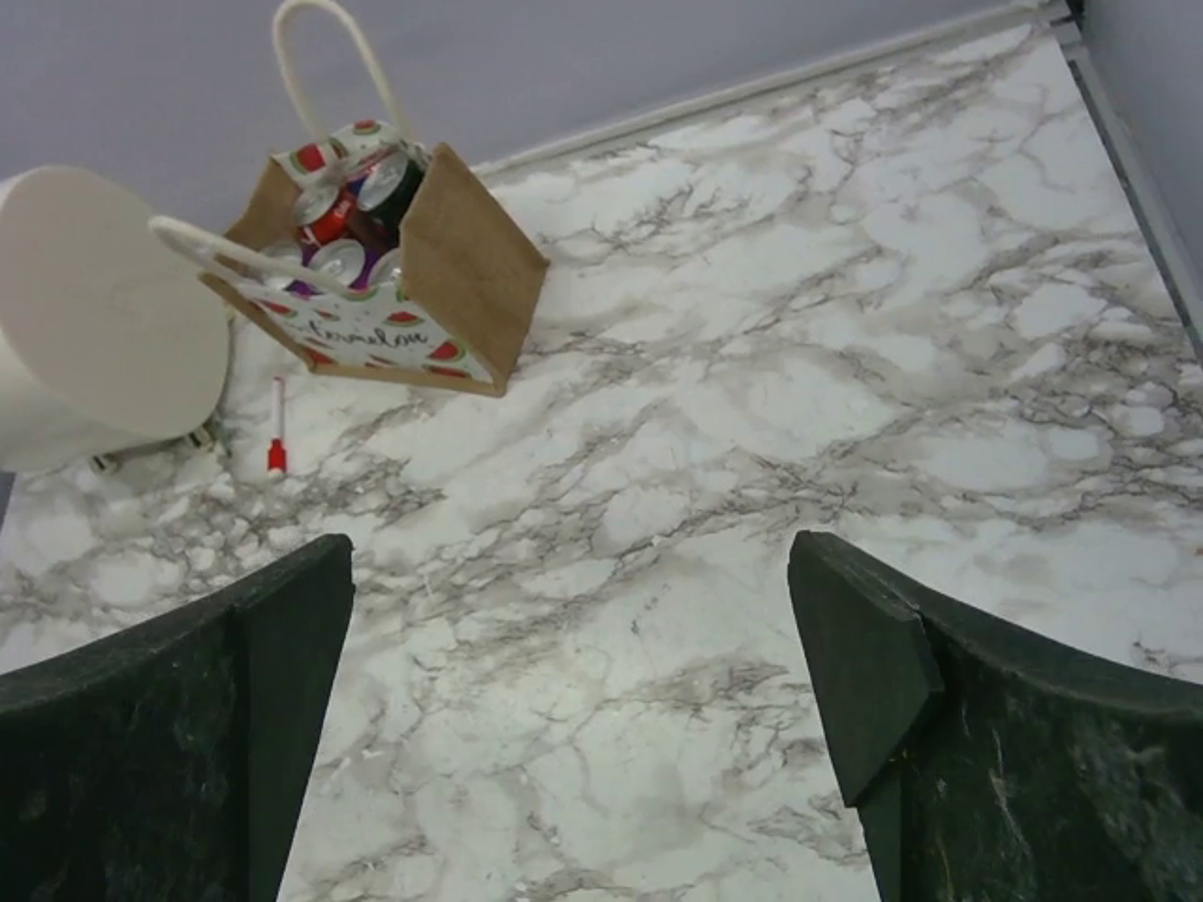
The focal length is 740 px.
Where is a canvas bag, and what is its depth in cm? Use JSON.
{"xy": [444, 327], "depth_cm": 57.2}
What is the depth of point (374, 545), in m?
0.632
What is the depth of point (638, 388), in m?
0.605
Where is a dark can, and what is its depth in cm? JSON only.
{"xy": [390, 183], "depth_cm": 56.2}
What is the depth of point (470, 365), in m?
0.627
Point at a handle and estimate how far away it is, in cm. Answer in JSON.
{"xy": [314, 123], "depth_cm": 60.4}
